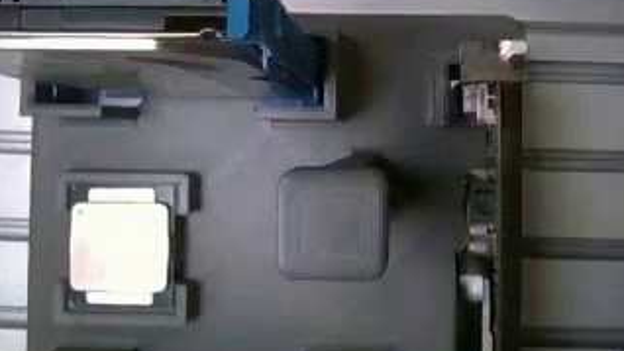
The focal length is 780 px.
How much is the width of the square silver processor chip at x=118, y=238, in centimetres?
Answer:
Best guess: 4 centimetres.
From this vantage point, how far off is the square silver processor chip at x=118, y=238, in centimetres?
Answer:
Its depth is about 32 centimetres.
